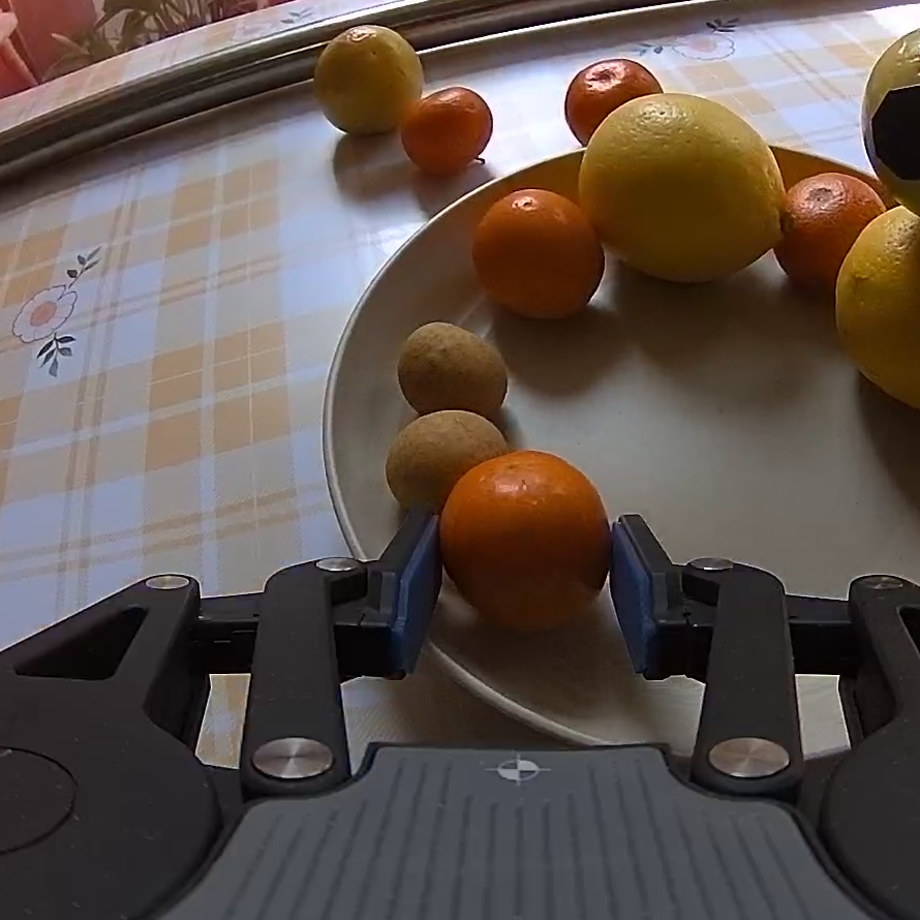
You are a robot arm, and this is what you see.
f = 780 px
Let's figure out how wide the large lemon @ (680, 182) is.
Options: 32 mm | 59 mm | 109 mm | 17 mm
59 mm
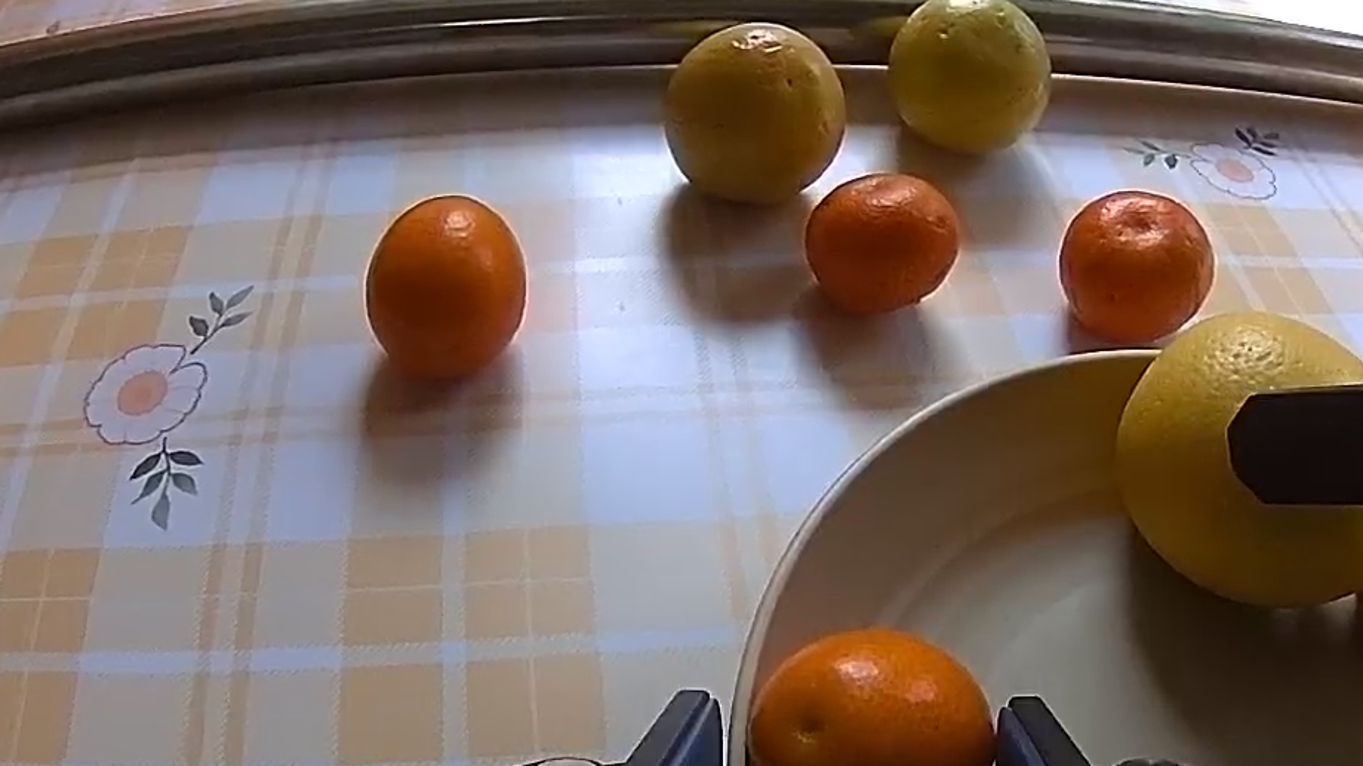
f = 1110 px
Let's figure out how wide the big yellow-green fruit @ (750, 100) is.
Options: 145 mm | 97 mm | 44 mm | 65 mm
44 mm
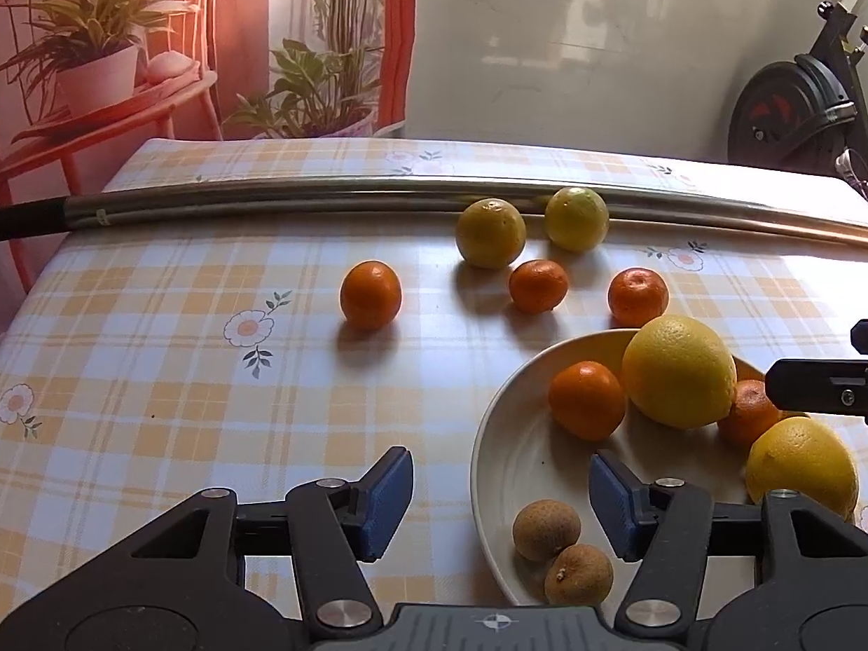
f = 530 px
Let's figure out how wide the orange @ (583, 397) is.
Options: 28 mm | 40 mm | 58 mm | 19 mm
40 mm
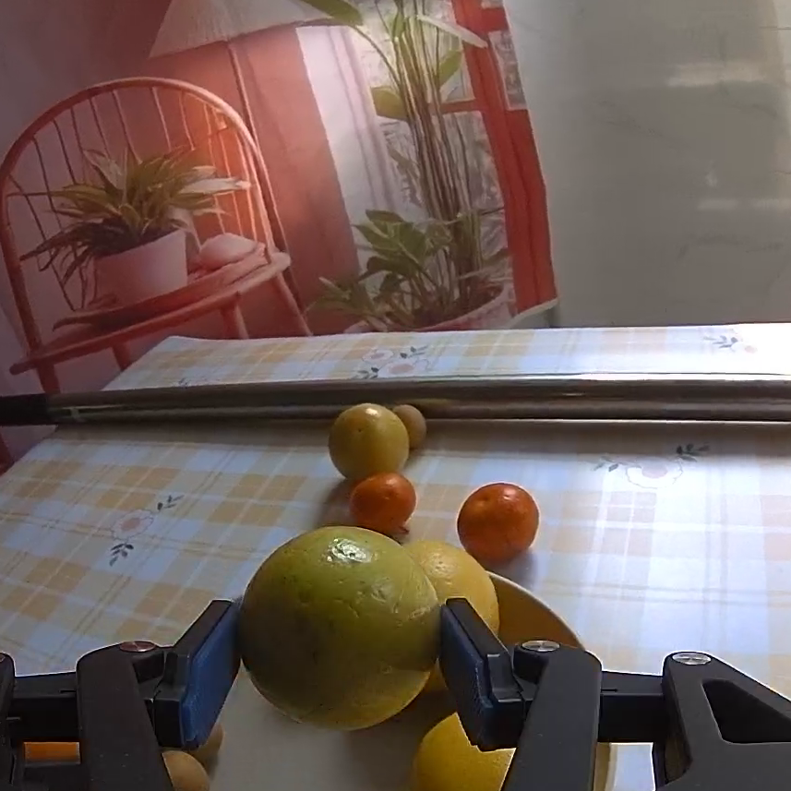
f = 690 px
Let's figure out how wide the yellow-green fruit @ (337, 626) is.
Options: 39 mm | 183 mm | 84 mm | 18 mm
39 mm
